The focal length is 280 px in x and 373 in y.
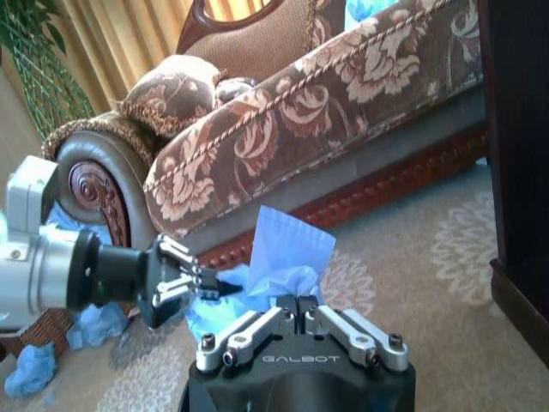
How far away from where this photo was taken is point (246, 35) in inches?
61.19

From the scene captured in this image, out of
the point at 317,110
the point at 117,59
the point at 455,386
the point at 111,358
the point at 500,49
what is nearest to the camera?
the point at 500,49

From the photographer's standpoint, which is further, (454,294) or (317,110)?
(317,110)

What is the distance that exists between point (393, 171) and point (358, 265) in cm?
24.4

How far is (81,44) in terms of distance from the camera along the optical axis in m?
2.261

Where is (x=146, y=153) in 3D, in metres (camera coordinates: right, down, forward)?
(-0.445, -0.148, 0.937)

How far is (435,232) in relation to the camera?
812 mm

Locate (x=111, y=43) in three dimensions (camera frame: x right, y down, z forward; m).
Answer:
(-1.380, -1.048, 2.294)

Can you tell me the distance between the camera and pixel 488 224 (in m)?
0.740

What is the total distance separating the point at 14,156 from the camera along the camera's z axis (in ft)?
6.882

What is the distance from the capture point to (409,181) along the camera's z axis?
2.830ft

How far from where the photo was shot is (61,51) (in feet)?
5.949

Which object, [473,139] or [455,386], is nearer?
[455,386]

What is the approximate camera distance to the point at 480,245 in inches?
27.72

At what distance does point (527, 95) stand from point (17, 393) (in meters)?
1.657

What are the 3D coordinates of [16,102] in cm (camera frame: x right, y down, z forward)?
(-209.0, -65.3, 221.1)

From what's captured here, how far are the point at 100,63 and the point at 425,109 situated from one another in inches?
103.88

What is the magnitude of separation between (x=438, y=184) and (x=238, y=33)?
1.203 meters

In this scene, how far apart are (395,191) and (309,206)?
27.2cm

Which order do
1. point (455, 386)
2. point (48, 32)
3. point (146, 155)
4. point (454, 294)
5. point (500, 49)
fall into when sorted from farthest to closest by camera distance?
point (48, 32)
point (146, 155)
point (454, 294)
point (455, 386)
point (500, 49)

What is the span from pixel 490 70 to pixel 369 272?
480 millimetres

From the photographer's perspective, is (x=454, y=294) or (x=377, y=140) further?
(x=377, y=140)

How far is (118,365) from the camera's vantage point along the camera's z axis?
1.016 meters
